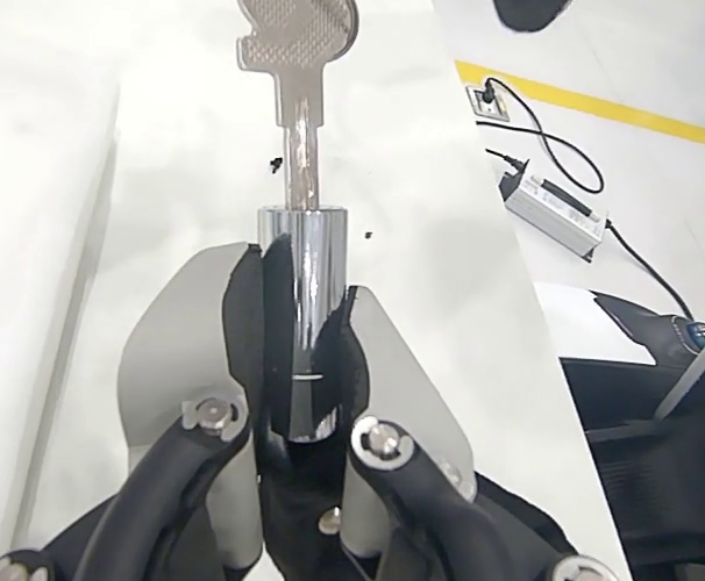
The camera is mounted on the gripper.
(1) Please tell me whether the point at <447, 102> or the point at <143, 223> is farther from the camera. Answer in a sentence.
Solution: Between the point at <143, 223> and the point at <447, 102>, the one that lies farther from the camera is the point at <447, 102>.
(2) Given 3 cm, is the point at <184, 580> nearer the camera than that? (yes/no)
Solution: No.
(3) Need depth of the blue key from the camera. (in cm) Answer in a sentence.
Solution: This photo doesn't show any blue key.
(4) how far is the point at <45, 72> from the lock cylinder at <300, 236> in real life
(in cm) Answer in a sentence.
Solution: distance from the lock cylinder at <300, 236> to the point at <45, 72> is roughly 22.8 cm
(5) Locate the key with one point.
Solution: <296, 13>
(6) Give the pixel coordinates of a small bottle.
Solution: I'd need a view that shows the small bottle, and this one doesn't.
